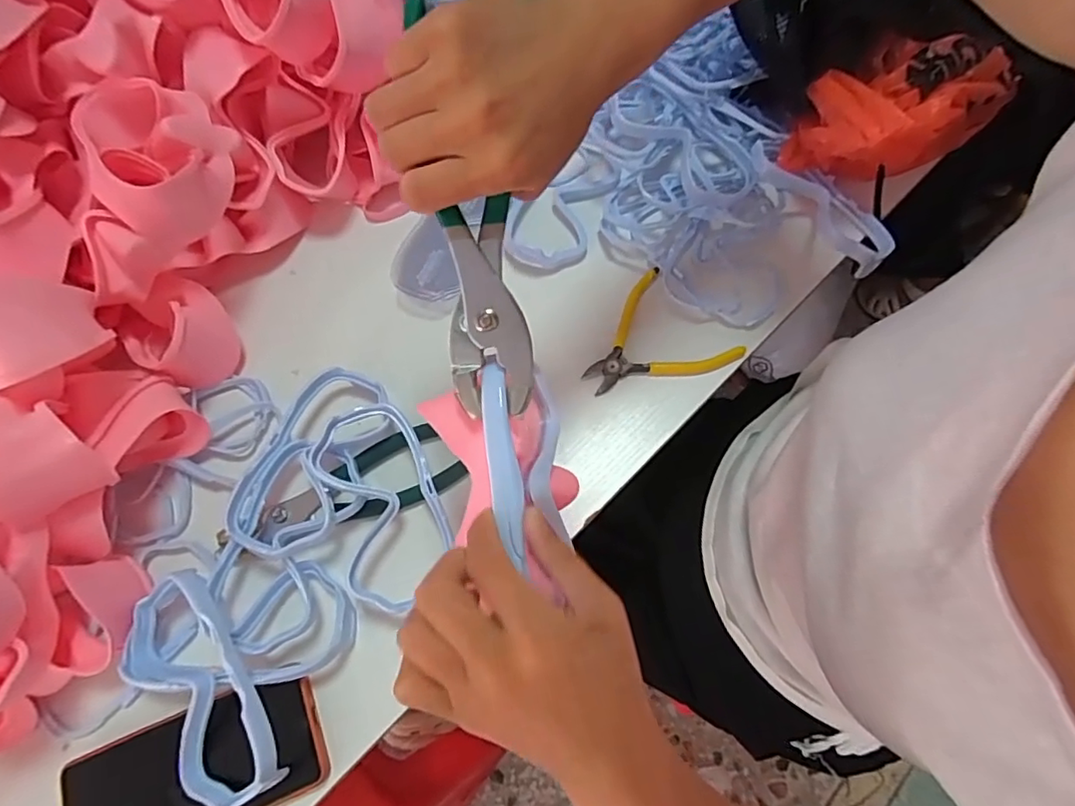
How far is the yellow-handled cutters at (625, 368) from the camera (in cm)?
46.8
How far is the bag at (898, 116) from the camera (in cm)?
46.5
